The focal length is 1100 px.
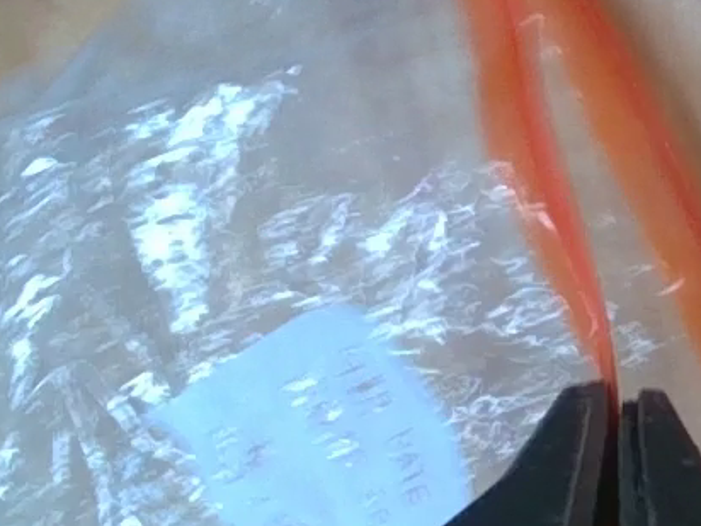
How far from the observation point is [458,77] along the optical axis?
0.22 metres

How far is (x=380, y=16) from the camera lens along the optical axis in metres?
0.23

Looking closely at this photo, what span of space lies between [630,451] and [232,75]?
0.17 meters

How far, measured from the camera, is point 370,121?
0.761 ft

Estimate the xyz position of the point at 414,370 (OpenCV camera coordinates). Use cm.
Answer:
(1.4, 2.2, 23.0)

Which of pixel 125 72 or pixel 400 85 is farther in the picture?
pixel 125 72

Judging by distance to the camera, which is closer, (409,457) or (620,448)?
(620,448)

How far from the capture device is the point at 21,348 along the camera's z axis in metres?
0.31

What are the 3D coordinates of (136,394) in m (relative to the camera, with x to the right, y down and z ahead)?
(-0.050, 0.032, 0.286)

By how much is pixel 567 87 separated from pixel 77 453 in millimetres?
169

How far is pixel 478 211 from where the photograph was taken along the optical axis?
21.5cm

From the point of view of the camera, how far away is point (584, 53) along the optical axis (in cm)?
19.4

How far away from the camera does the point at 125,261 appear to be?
0.932 feet

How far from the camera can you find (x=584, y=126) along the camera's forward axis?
0.20 metres

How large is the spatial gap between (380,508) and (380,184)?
6.9 cm

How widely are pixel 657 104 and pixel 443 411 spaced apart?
77 millimetres

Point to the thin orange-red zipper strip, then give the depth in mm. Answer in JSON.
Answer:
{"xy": [661, 215], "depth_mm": 187}

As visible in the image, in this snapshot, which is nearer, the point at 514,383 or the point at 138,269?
the point at 514,383
